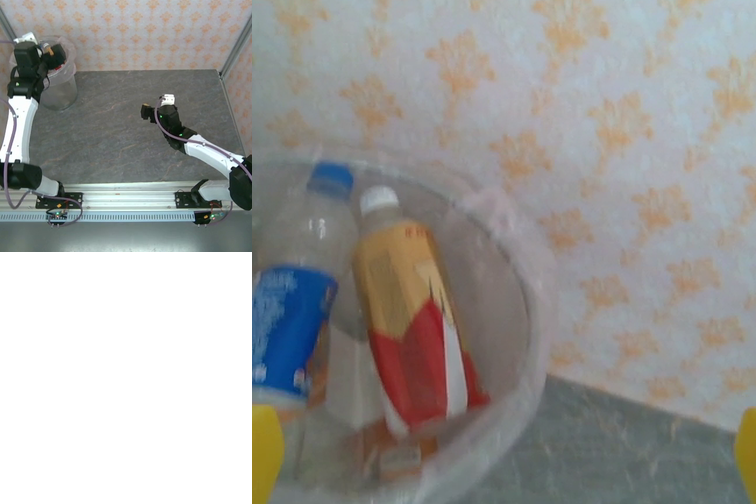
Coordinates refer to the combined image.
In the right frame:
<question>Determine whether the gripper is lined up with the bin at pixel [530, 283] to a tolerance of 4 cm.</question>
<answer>no</answer>
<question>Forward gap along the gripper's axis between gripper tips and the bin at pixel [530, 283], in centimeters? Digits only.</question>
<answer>20.3</answer>
